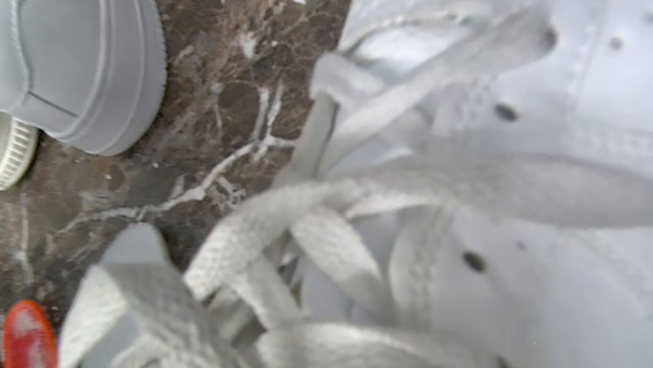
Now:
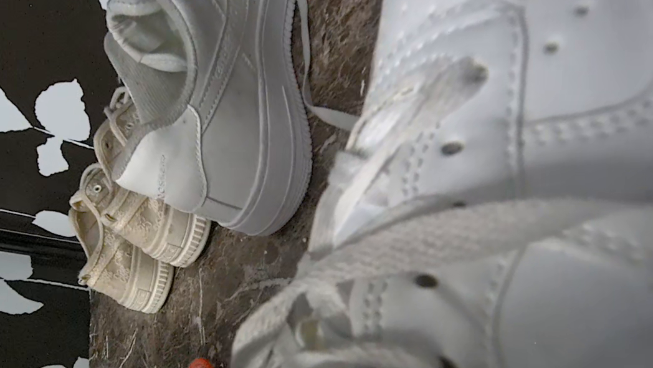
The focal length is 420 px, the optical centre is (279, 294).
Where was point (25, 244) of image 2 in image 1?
out of view
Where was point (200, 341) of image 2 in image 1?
[26, 281]
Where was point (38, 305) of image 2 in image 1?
out of view
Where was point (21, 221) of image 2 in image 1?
out of view
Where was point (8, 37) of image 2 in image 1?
out of view
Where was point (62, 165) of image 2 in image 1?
out of view
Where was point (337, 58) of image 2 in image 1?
out of view
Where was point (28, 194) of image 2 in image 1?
out of view
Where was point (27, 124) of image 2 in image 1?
out of view
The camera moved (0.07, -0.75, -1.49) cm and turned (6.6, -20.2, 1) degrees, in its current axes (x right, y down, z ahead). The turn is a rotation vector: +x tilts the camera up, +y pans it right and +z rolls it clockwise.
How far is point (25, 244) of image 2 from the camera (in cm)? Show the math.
In image 1: out of view, so can't triangulate
Estimated depth ≈ 83.7 cm
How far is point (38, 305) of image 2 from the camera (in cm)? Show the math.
In image 1: out of view, so can't triangulate
Estimated depth ≈ 81.7 cm
